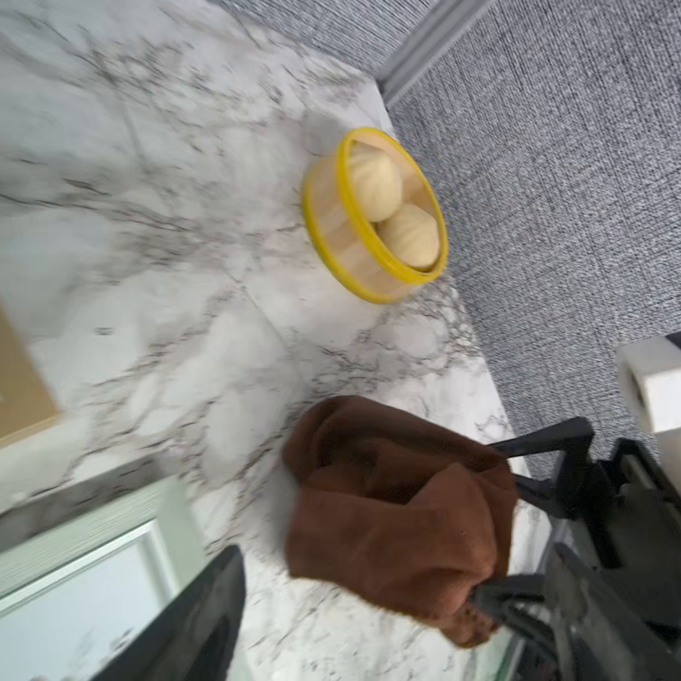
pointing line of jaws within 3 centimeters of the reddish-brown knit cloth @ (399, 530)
No.

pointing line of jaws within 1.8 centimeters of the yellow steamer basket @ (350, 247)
No.

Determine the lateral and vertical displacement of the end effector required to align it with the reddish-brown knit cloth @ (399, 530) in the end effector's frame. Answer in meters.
right 0.007 / down 0.066

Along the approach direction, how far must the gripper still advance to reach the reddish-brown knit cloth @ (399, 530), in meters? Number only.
0.061

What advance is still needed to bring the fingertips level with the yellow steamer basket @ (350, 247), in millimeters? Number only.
289

